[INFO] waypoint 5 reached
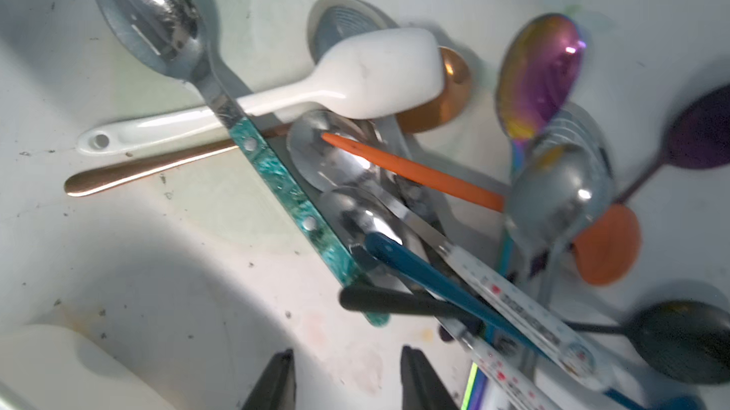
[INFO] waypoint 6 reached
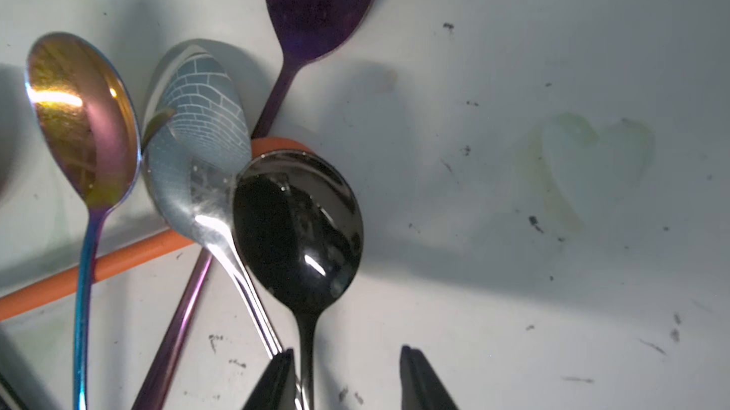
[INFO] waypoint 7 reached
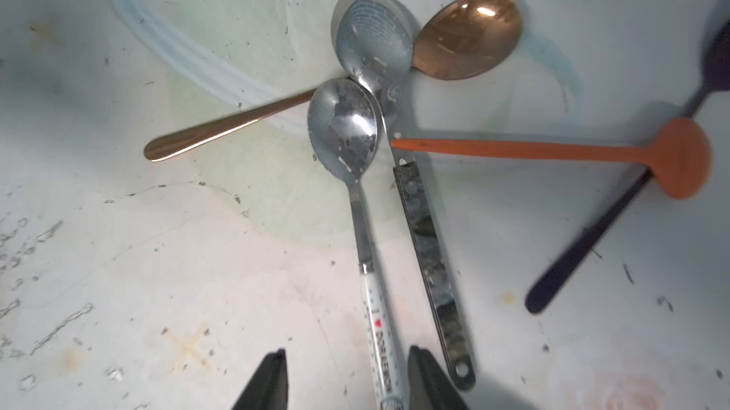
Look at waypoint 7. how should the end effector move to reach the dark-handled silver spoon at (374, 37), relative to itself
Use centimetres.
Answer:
Right 2.1 cm, then up 6.3 cm, then forward 13.9 cm.
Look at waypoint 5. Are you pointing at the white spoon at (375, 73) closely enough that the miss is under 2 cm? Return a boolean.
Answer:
False
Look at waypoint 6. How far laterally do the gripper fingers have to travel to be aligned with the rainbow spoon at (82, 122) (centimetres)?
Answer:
Left 8.4 cm.
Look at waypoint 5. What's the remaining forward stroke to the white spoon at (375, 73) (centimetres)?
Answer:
10.4 cm.
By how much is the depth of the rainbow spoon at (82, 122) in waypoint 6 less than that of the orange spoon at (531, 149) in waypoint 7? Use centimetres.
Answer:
7.3 cm.
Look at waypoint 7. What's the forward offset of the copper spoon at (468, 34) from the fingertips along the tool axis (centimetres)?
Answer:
12.7 cm.
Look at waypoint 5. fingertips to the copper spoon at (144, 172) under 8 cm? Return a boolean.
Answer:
False
